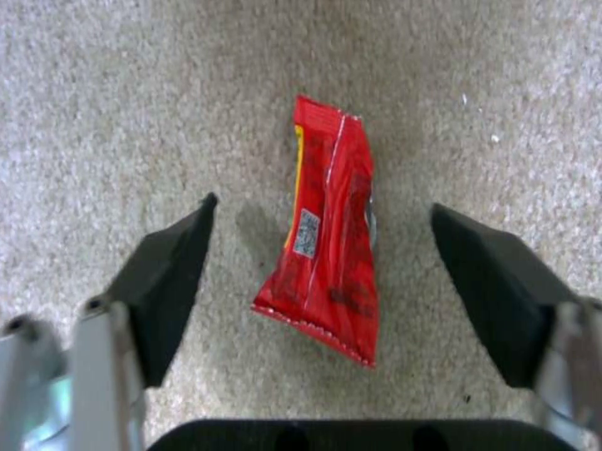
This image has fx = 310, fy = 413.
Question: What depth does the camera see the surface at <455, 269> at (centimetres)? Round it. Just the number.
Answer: 11

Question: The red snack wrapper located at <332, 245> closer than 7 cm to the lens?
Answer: No.

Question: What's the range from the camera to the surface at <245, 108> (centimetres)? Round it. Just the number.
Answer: 14

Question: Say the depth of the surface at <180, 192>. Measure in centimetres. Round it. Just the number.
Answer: 14

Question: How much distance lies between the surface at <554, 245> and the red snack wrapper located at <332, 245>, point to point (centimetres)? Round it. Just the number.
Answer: 10

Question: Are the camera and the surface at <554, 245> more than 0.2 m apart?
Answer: No.

